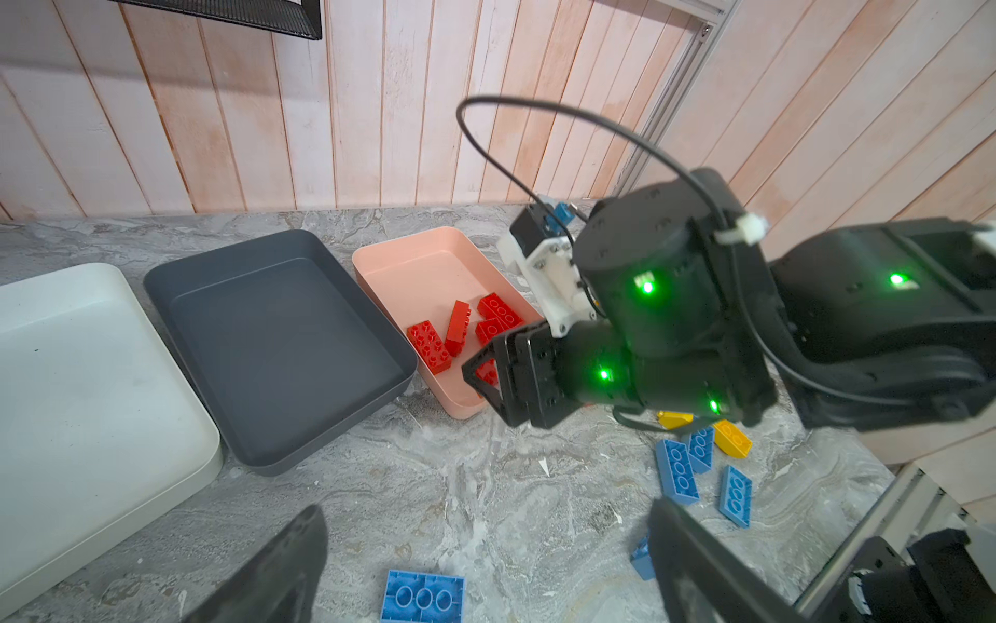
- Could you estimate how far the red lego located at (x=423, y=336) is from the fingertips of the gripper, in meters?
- about 0.355 meters
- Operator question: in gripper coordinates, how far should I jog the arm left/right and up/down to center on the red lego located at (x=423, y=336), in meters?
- 0.076 meters to the left; 0.124 meters down
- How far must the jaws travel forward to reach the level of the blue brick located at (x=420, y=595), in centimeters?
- about 10.0 centimeters
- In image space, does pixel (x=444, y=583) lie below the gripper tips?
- yes
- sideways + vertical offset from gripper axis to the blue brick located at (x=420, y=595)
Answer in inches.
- 2.1 inches to the left; 8.9 inches down
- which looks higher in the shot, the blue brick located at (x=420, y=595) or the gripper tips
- the gripper tips
